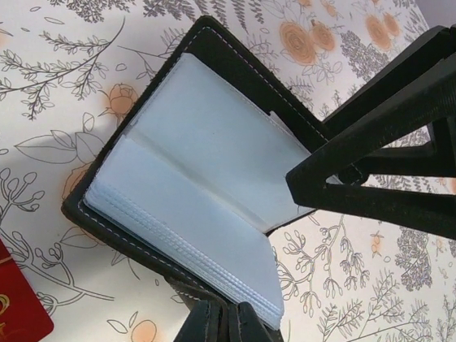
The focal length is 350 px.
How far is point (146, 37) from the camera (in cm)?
20.9
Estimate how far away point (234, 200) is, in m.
0.16
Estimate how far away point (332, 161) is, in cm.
12.9
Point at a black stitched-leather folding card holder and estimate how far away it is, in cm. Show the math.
Position in the image: (181, 198)
Edge pixels: (170, 282), (300, 103)
Apparent span = √((300 − 170)² + (282 − 103)²) = 221 px
True span ≈ 8.9 cm
Distance from the camera = focal length × true span / apparent span = 350 × 8.9 / 221 = 14.1 cm
